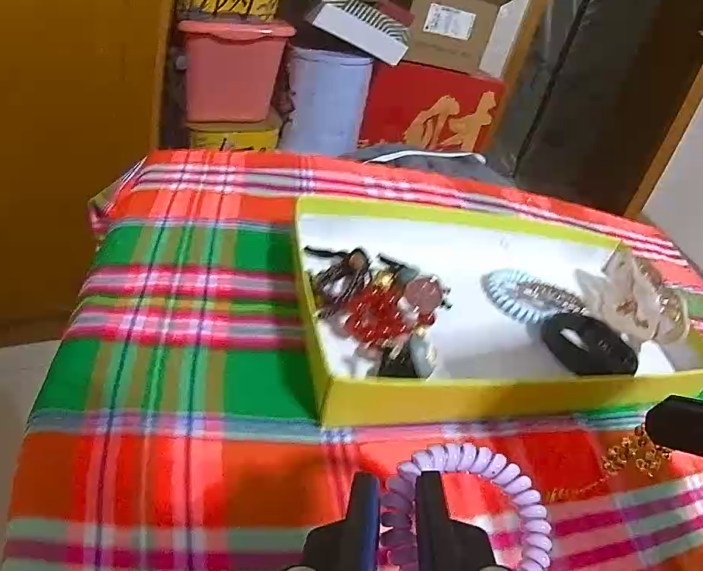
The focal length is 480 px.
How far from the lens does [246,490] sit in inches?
6.73

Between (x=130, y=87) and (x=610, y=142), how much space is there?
1963 mm

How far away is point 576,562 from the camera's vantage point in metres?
0.17

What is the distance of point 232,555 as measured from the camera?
14.8 centimetres

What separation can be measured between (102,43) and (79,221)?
11.23 inches

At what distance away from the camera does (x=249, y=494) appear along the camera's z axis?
0.555 feet

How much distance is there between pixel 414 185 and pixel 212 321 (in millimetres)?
240

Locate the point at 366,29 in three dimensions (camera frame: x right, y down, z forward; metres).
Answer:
(0.017, -0.539, 0.893)

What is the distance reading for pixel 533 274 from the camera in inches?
13.37

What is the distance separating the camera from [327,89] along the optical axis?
3.159 feet

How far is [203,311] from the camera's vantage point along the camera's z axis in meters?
0.24

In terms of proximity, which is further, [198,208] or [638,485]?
[198,208]

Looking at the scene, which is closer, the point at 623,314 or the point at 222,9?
the point at 623,314

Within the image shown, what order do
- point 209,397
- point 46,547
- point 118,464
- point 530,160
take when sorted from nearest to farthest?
point 46,547 < point 118,464 < point 209,397 < point 530,160

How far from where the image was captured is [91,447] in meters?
0.17

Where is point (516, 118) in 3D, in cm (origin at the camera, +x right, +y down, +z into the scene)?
(64.1, -69.6, 176.4)

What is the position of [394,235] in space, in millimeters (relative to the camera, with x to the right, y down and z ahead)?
(29, -34, 323)

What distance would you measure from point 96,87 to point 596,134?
6.626ft

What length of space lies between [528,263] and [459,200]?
0.09 meters

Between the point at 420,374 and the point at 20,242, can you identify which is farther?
the point at 20,242

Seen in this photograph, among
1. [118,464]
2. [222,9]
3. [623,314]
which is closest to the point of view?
[118,464]

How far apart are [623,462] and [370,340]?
0.15m

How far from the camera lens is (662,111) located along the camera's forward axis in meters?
1.56
